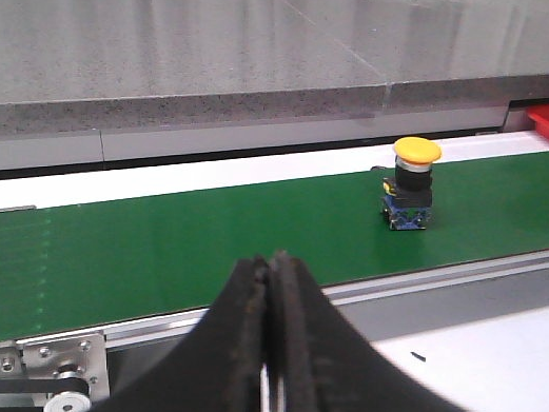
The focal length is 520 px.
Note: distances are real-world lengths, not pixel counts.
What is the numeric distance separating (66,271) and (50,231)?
56 mm

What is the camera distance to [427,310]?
1.545 feet

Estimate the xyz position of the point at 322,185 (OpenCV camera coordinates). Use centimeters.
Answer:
(4.7, -2.0, 50.3)

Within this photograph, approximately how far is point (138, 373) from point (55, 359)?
6.8cm

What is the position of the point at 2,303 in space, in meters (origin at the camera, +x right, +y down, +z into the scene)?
(-0.184, 0.066, 0.355)

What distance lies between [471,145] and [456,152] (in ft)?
0.123

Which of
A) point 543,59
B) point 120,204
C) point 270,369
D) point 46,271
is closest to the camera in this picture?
point 270,369

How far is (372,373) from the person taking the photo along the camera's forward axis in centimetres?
7.3

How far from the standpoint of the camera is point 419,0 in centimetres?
114.4

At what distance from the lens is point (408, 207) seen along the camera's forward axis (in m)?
0.437

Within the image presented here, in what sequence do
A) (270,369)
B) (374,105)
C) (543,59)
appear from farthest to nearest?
(543,59), (374,105), (270,369)

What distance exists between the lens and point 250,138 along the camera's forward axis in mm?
681

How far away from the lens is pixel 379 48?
32.00 inches

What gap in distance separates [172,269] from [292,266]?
0.963ft

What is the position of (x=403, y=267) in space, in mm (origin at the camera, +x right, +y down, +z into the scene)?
(100, 47, 409)

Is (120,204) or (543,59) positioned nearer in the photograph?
(120,204)

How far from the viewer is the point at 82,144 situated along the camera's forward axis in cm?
61.7

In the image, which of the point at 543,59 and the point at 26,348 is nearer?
the point at 26,348

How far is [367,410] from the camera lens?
2.48 inches

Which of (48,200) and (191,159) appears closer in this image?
(48,200)

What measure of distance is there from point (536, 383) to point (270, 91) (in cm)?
41.4

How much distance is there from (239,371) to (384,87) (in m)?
0.653

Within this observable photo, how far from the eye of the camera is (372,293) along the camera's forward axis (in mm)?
404
